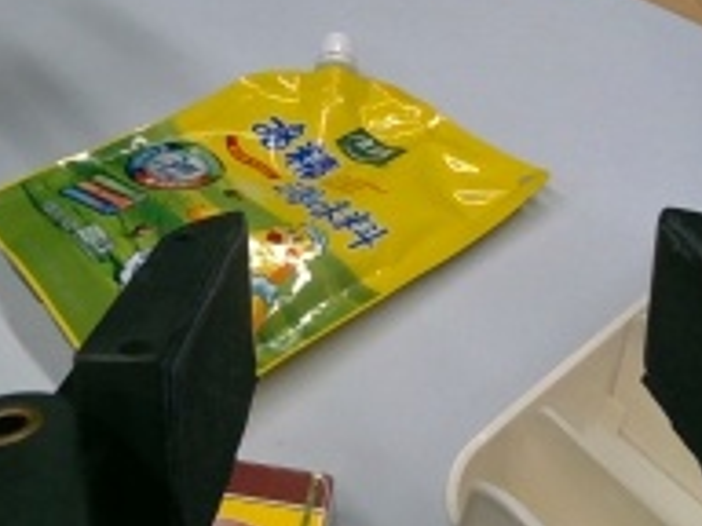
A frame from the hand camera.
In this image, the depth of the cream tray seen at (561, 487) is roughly 213 mm.
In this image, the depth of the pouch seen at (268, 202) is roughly 330 mm.
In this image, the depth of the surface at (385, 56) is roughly 431 mm.
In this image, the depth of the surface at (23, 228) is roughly 317 mm.
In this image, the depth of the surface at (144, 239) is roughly 306 mm.
